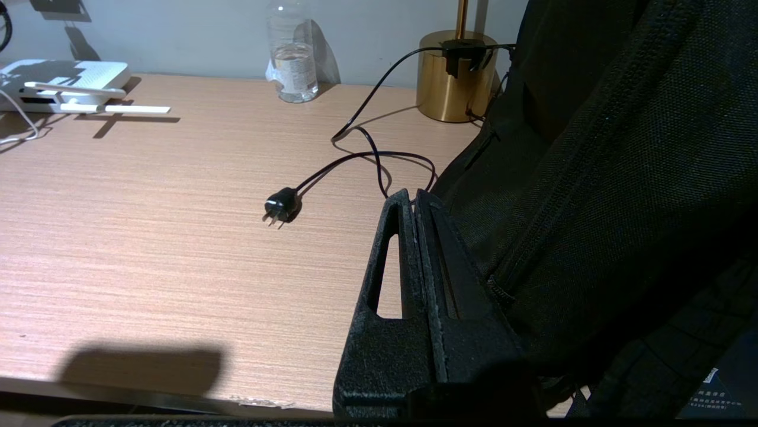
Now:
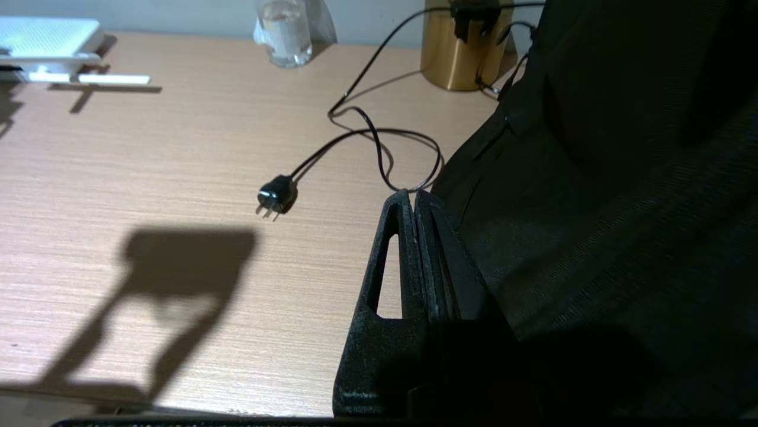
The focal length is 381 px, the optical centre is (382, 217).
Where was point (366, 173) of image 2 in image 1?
[366, 189]
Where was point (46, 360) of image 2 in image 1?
[52, 349]
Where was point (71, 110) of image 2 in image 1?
[95, 136]
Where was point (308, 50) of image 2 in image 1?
[314, 88]
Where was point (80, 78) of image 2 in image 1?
[107, 108]
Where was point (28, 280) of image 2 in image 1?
[41, 278]
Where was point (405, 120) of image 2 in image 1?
[402, 146]
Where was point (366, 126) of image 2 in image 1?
[367, 148]
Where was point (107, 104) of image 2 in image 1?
[129, 131]
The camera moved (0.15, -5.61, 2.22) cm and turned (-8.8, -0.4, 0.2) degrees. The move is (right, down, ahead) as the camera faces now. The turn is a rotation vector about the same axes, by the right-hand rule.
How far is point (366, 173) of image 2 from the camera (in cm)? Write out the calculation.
In image 1: (366, 189)
Lens distortion: small
With the camera's turn undone = (366, 189) rotated by (8.8, 0.4, -0.2) degrees = (368, 129)
Shift in y = 129 - 173 = -44 px
Pixels from centre = 129 - 217 = -88 px
Depth = (focal length * move down - pixels from centre * move ahead) / shift = (381 * (-5.61) - (-88) * 2.22) / (-44) = (-2137.41 - (-195.36)) / (-44) = -1942.05 / (-44) = 44.1 cm
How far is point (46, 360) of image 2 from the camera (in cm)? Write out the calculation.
In image 1: (52, 349)
Lens distortion: small
With the camera's turn undone = (52, 349) rotated by (8.8, 0.4, -0.2) degrees = (70, 287)
Shift in y = 287 - 360 = -73 px
Pixels from centre = 287 - 217 = 70 px
Depth = (focal length * move down - pixels from centre * move ahead) / shift = (381 * (-5.61) - 70 * 2.22) / (-73) = (-2137.41 - 155.4) / (-73) = -2292.81 / (-73) = 31.4 cm
